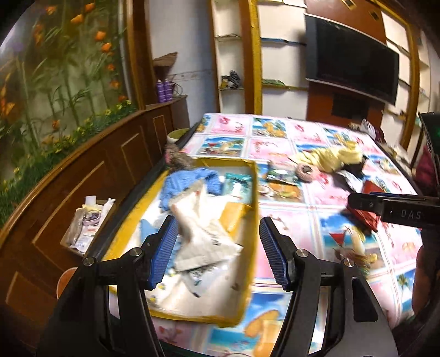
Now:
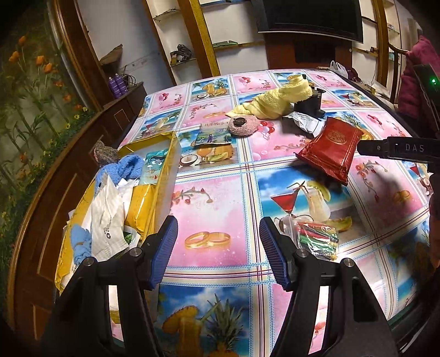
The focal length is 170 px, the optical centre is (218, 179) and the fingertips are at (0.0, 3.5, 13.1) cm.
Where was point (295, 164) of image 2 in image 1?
[344, 212]
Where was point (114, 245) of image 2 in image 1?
[220, 252]
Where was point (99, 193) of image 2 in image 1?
[185, 197]
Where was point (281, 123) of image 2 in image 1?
[333, 177]
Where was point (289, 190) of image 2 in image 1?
[340, 230]
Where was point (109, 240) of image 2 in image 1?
[215, 246]
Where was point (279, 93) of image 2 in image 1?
[339, 153]
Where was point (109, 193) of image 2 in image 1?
[201, 201]
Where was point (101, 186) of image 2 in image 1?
[187, 191]
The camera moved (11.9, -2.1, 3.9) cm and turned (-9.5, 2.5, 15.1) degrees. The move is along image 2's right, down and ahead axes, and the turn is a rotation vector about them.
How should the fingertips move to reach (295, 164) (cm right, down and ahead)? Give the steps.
In image 1: (344, 212)
Lens distortion: too large to triangulate
Estimated depth ≈ 22.7 cm
Right of the camera ≈ 11.3 cm
Down from the camera ≈ -2.2 cm
Offset = (right, down, depth) − fingertips = (11.3, -2.2, 22.7) − (0.0, 3.5, 13.1) = (11.3, -5.7, 9.6) cm
Is that point where the fingertips would close? no
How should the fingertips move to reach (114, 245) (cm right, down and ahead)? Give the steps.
In image 1: (220, 252)
Lens distortion: too large to triangulate
Estimated depth ≈ 14.3 cm
Right of the camera ≈ -10.8 cm
Down from the camera ≈ 6.8 cm
Offset = (right, down, depth) − fingertips = (-10.8, 6.8, 14.3) − (0.0, 3.5, 13.1) = (-10.8, 3.3, 1.2) cm
Is that point where the fingertips would close? no
